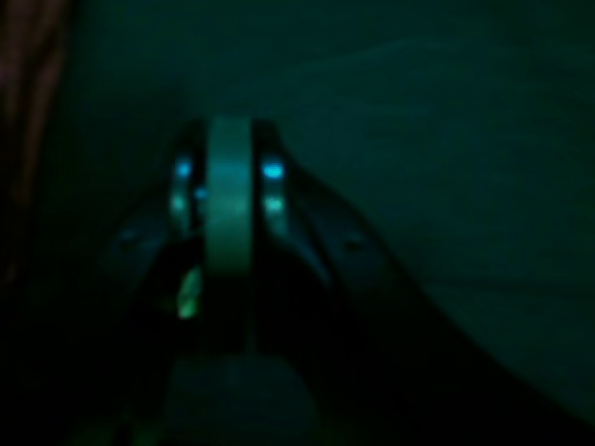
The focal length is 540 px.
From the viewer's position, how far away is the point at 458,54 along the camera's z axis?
0.16 meters

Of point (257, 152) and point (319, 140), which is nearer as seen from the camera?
point (257, 152)

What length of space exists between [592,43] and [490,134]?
0.04m

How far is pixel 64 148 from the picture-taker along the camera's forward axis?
0.533ft

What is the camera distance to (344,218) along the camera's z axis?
8.4cm

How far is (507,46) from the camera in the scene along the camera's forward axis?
159 mm

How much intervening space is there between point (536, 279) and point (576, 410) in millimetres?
41

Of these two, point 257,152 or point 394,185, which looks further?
point 394,185

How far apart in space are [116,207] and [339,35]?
0.09 m

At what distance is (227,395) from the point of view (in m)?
0.17

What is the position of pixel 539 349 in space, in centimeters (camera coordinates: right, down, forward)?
(7.0, 3.7, 16.8)

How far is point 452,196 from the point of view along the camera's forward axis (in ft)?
0.54

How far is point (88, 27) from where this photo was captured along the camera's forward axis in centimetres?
15.8

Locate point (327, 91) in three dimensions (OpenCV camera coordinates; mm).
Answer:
(8, -39, 160)

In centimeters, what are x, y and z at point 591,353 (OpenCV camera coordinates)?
(8.4, 3.8, 16.8)

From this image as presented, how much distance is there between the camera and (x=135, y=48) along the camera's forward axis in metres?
0.16

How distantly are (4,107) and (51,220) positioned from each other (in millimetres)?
38

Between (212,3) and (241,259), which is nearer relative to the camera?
(241,259)

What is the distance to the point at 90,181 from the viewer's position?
0.536 ft

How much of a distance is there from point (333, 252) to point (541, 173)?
108mm

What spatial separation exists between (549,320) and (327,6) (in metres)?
0.11
